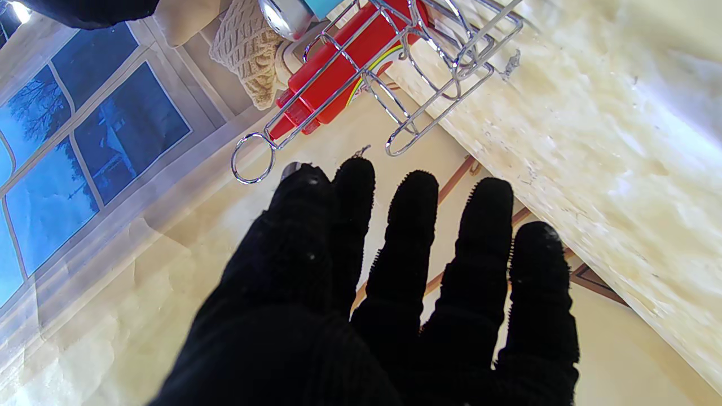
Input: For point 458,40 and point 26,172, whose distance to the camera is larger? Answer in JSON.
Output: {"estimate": "point 26,172"}
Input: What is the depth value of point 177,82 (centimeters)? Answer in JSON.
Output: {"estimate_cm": 59.3}
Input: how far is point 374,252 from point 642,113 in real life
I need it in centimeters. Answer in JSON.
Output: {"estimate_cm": 34.9}
